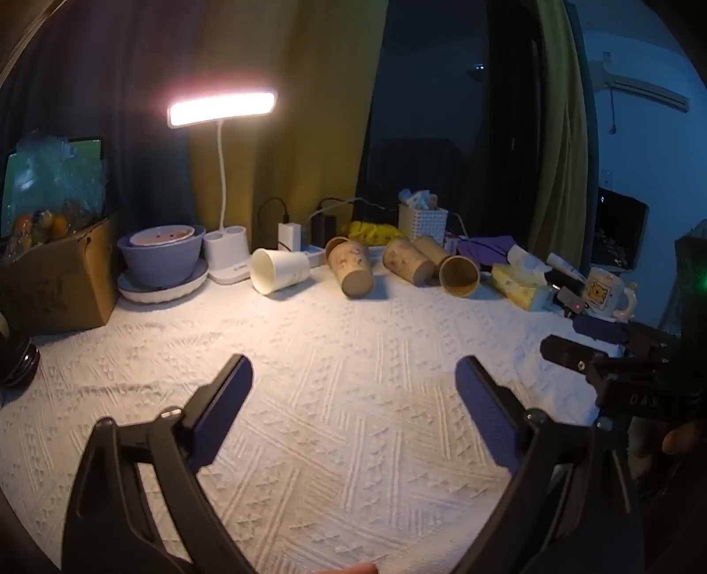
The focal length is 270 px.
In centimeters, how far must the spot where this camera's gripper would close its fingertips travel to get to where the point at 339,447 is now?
10.8

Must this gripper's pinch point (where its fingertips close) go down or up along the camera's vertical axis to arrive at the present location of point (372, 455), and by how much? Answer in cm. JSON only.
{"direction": "down", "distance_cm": 9.8}

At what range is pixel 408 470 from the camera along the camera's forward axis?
0.551ft

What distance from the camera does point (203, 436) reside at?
0.064 metres

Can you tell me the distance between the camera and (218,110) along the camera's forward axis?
0.877 feet

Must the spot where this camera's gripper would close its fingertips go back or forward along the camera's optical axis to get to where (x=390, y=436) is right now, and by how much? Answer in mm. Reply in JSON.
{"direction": "forward", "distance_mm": 68}

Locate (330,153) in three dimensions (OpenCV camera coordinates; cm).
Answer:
(-4.4, -27.3, 50.9)

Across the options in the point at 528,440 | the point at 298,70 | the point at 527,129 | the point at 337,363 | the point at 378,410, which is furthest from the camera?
the point at 527,129

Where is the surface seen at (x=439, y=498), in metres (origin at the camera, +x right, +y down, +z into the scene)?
(0.064, 0.154, 0.142)

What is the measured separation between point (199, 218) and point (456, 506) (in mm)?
559

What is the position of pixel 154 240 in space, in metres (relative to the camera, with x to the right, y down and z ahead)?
(-0.351, -0.080, 0.383)

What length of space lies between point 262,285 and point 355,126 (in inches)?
14.87

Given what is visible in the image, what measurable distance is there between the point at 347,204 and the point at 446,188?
47.7cm

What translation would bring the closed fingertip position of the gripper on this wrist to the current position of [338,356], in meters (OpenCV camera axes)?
(-0.015, 0.044, 0.162)

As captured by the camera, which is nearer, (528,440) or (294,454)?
(528,440)

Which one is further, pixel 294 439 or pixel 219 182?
pixel 219 182

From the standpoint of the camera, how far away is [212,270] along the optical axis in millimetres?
447

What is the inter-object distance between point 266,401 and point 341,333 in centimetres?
14.0

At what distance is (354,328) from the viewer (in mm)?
348

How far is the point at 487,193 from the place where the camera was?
1.070 m

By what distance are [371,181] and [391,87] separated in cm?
29.4

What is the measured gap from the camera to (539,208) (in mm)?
919

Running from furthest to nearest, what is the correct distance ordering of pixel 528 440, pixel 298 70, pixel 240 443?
pixel 298 70 > pixel 240 443 > pixel 528 440

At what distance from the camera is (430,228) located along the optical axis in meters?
0.617

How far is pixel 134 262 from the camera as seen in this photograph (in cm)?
31.2

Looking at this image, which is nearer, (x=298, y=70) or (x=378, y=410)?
(x=378, y=410)

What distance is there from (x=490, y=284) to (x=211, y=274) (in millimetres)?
539
